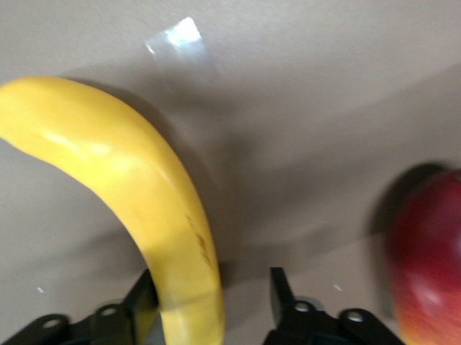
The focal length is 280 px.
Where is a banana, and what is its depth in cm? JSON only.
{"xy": [136, 193], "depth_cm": 11.8}
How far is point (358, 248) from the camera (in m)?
0.178
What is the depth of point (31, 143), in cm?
11.5
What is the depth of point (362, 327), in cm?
9.8
